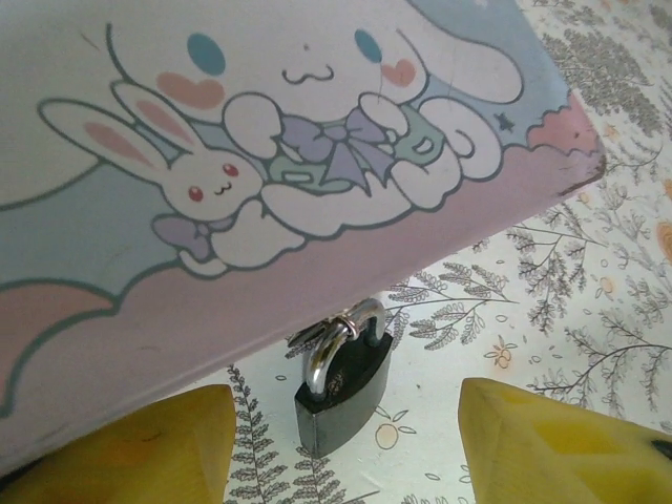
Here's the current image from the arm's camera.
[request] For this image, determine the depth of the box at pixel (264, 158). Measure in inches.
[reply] roughly 2.5 in
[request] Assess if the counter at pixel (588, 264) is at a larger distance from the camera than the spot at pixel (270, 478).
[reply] yep
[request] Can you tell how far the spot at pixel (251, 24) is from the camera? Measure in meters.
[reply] roughly 0.069 m
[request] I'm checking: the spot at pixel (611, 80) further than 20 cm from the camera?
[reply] yep
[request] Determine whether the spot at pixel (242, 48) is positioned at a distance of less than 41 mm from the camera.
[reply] nope
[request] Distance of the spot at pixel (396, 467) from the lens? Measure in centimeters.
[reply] roughly 13.2 cm
